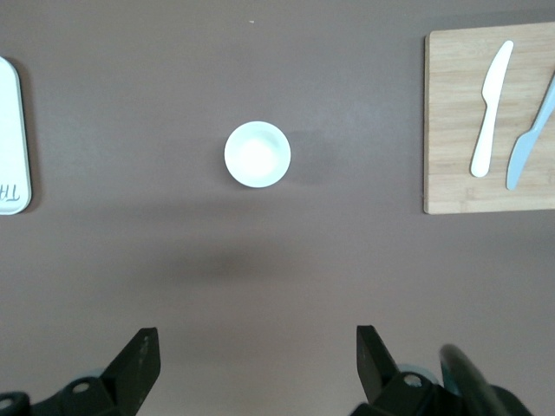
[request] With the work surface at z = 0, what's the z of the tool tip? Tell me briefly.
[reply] The drop is 32.1 centimeters.
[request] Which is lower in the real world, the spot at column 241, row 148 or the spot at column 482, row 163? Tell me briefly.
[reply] It's the spot at column 482, row 163.
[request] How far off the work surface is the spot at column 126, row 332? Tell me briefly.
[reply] Its height is 0.0 centimeters.
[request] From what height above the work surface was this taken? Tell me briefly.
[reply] It's 47.4 centimeters up.
